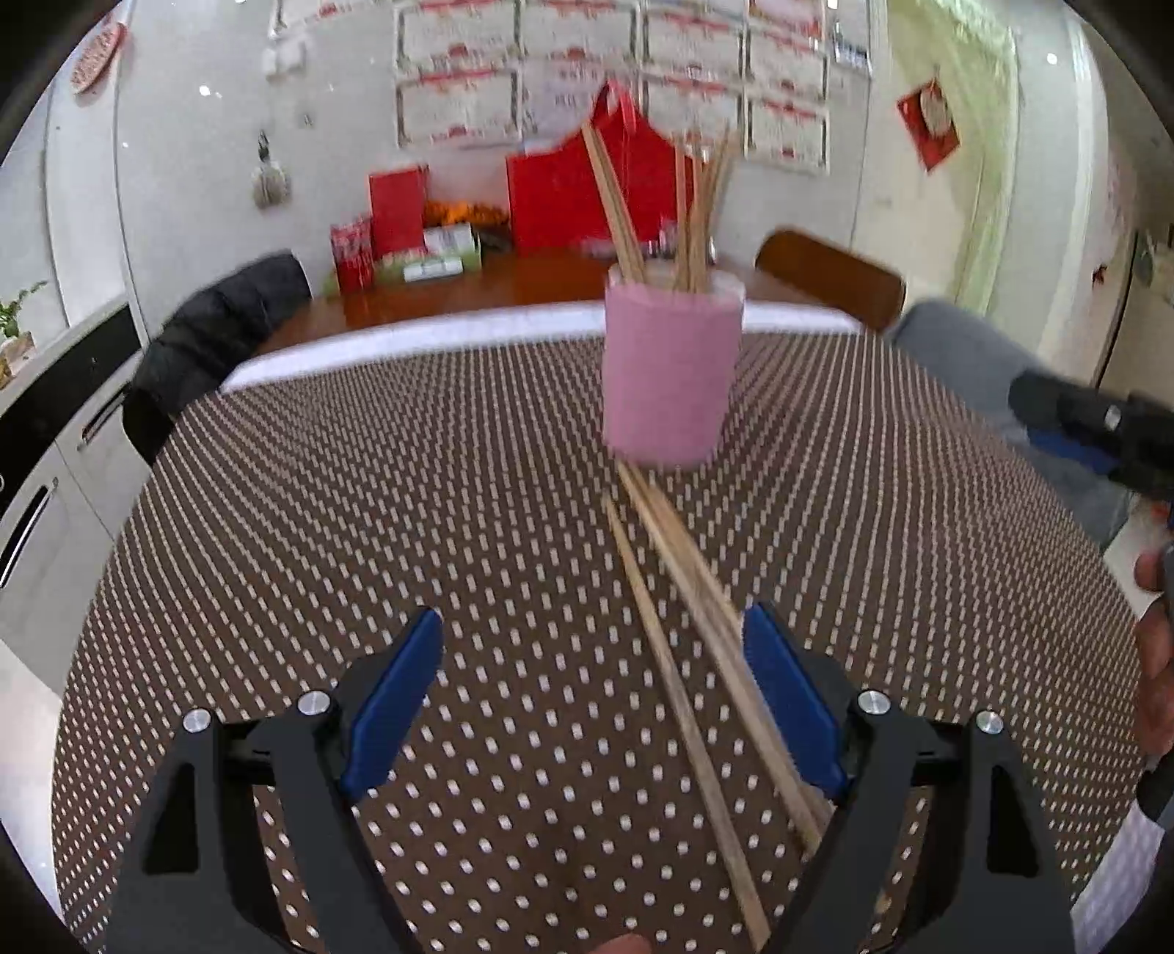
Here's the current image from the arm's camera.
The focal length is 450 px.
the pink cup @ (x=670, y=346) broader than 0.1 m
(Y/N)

N

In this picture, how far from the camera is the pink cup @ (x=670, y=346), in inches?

about 9.3 in

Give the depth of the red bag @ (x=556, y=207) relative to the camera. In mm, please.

about 728 mm

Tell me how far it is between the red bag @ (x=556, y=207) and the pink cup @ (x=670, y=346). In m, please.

about 0.680 m

